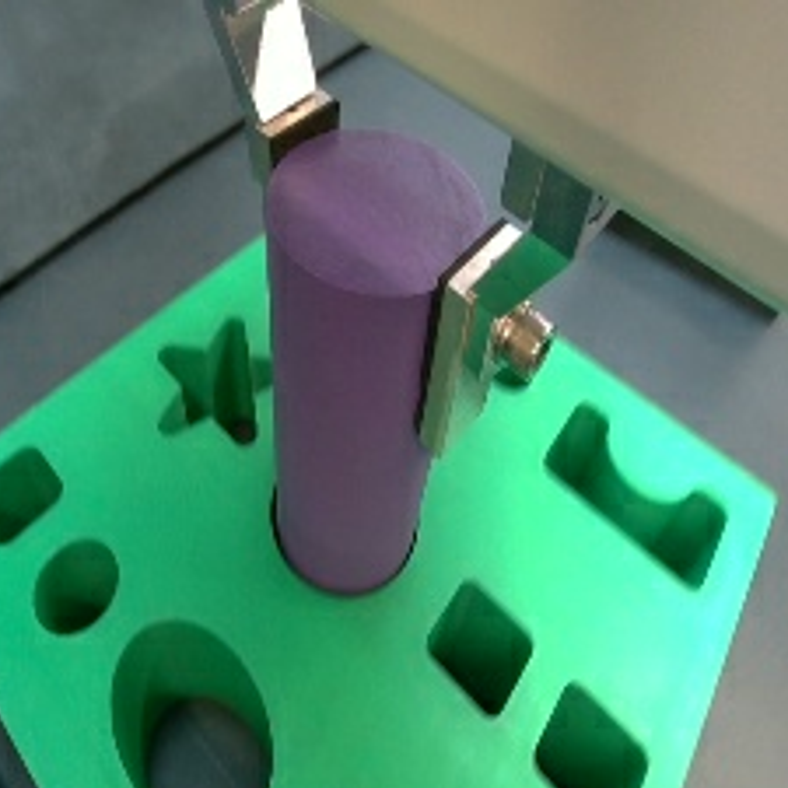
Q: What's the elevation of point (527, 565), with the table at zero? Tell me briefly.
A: Its height is 4.9 centimeters.
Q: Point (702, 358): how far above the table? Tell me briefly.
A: Its height is 0.0 centimeters.
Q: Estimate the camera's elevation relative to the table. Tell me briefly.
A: It's 21.1 centimeters up.
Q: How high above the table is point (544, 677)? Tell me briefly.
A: Its height is 4.9 centimeters.
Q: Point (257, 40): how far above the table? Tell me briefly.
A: It's 15.9 centimeters up.
